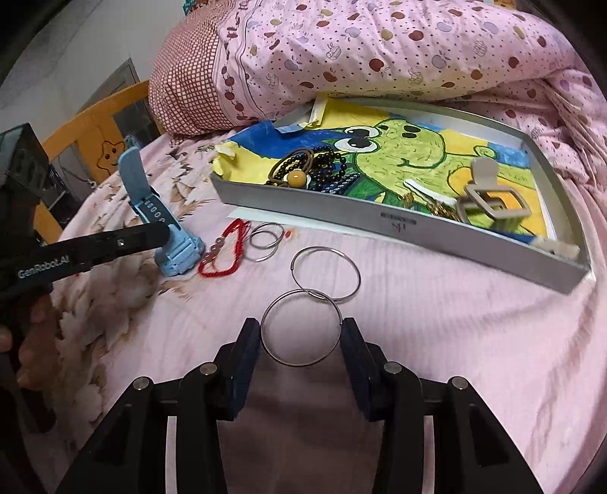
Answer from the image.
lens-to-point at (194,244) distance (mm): 166
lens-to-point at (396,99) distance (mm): 256
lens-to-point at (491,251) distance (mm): 110
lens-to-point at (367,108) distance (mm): 287
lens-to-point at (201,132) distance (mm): 398
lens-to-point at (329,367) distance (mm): 111
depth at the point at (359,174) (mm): 206
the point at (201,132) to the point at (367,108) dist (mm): 330
